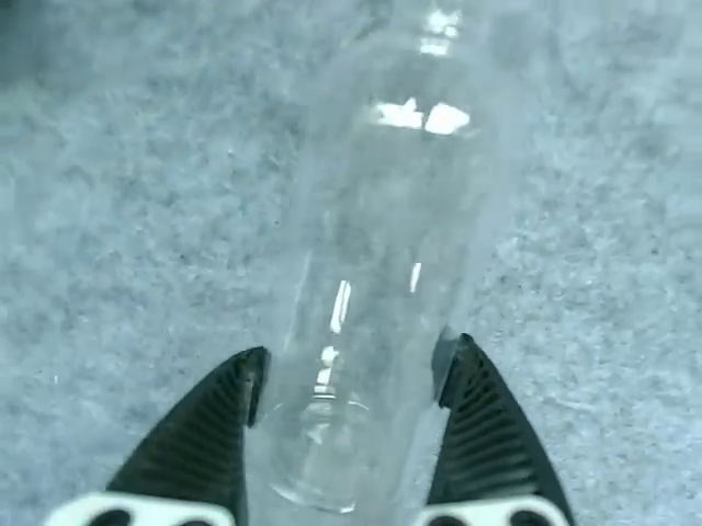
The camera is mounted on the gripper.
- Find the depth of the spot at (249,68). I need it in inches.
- 4.3 in
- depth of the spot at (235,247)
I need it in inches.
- 5.1 in
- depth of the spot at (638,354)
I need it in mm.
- 138 mm
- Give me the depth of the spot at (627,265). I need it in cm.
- 12.6 cm
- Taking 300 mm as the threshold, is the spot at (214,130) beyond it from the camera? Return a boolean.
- False
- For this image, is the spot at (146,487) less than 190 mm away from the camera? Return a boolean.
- True
